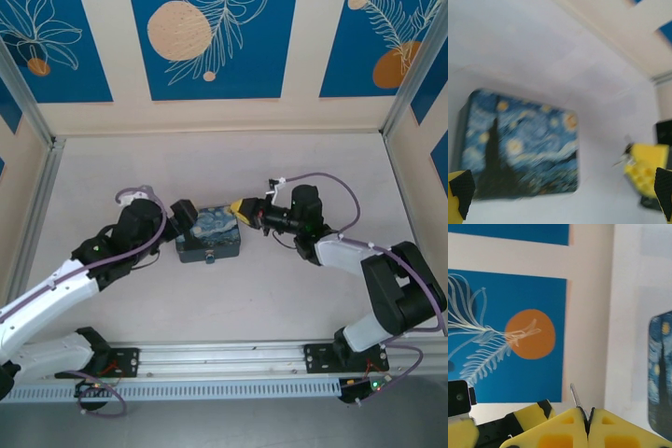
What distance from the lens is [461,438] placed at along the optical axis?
172mm

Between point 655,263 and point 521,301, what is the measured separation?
44.9 cm

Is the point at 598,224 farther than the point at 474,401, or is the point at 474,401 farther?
the point at 598,224

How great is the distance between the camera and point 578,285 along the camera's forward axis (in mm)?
740

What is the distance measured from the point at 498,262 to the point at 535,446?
2.404ft

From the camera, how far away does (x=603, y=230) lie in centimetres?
73.9

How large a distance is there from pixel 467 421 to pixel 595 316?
611 mm

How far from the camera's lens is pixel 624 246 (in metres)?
0.569

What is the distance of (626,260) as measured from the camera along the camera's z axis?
54.5 centimetres

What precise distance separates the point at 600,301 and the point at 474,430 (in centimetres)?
63.1

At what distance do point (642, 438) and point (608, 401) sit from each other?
2.001 ft

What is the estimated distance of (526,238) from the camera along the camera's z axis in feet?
2.387

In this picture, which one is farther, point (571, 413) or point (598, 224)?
point (598, 224)

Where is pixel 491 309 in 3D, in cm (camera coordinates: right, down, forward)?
(-21.3, -8.3, 72.3)

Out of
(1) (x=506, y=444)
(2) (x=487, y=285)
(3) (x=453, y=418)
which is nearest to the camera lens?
(1) (x=506, y=444)

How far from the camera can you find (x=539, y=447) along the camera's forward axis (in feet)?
0.218

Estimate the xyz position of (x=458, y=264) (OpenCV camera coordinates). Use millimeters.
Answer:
(-305, -216, 714)

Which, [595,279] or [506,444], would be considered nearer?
[506,444]

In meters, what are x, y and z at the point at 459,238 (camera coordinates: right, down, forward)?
(-0.300, -0.296, 0.713)

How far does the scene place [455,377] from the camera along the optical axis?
719 millimetres

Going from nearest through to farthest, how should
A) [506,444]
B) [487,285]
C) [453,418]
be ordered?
[506,444] → [453,418] → [487,285]

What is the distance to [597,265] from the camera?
0.741 m

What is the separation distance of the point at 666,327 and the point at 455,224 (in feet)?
2.392
